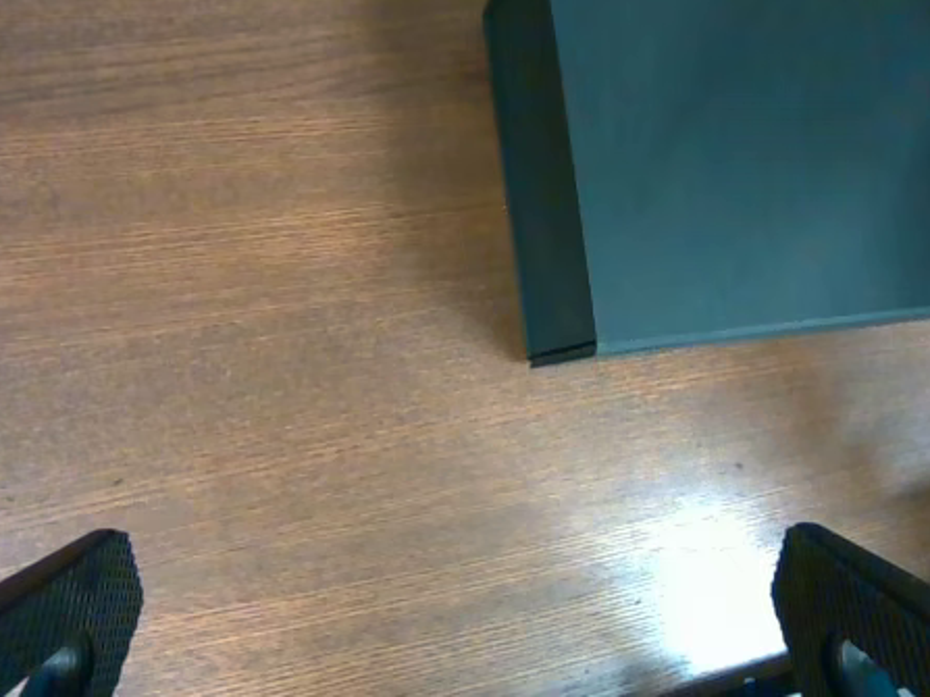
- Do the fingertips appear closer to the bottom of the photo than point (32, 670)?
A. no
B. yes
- A
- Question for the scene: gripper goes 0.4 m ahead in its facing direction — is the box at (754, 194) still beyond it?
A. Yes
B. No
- B
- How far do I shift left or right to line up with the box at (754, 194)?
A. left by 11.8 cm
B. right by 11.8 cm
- B
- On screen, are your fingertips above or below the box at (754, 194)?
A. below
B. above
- A
